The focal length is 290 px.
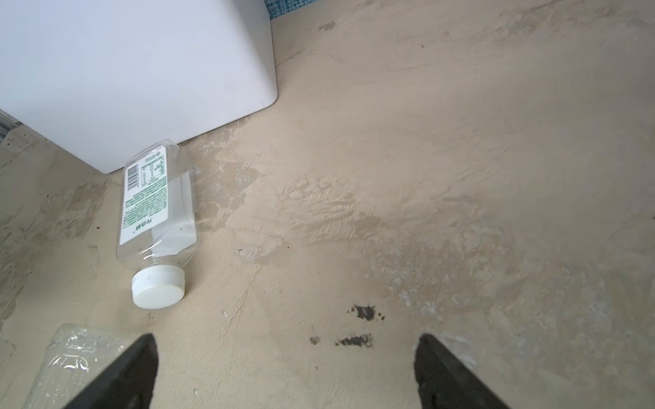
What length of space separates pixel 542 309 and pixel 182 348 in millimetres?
244

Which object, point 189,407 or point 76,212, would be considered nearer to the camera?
point 189,407

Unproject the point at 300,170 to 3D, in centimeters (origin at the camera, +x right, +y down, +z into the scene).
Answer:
(-2.7, -3.0, 27.6)

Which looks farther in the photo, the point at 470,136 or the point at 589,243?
the point at 470,136

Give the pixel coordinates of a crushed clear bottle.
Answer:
[67,367]

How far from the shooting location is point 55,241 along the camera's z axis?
335 mm

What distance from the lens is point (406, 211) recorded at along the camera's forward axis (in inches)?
9.12

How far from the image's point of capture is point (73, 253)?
1.031 ft

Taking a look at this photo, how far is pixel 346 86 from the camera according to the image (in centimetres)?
31.0

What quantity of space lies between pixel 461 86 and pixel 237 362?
27.8 centimetres

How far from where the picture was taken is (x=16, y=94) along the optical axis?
25.5 centimetres

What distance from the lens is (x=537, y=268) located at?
0.639 ft

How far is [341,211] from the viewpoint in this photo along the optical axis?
24.5 centimetres

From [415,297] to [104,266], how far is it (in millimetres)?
308

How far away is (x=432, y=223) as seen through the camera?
0.223 metres

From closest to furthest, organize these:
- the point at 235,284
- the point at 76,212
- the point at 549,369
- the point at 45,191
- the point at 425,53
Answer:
the point at 549,369 < the point at 235,284 < the point at 425,53 < the point at 76,212 < the point at 45,191

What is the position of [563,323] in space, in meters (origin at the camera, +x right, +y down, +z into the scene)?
(0.124, 0.059, 0.180)

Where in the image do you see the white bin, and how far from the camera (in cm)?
[77, 46], 23.2 cm

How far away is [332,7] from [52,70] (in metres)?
0.327
